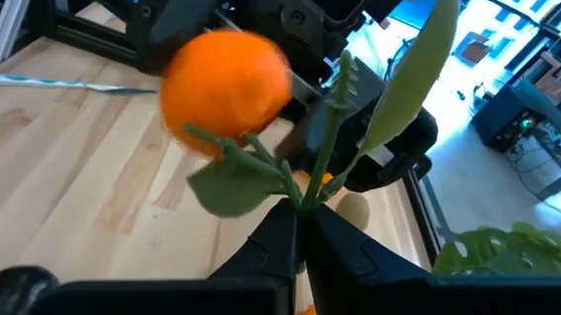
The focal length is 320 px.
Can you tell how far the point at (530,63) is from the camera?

Estimated at 326.3 cm.

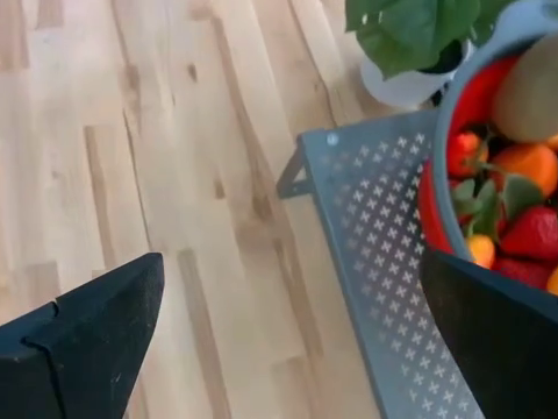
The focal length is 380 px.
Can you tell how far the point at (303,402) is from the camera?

Estimated at 36.3 cm.

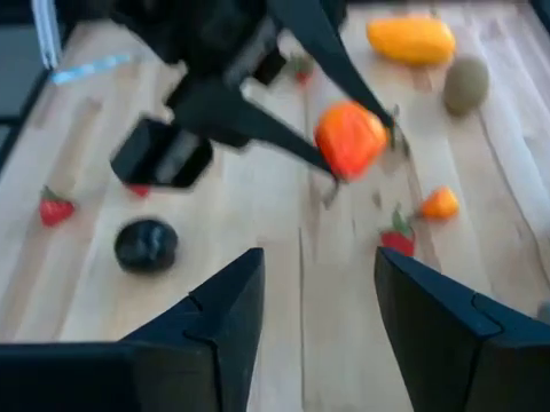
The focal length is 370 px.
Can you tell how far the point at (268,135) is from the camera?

Estimated at 17.2 cm.

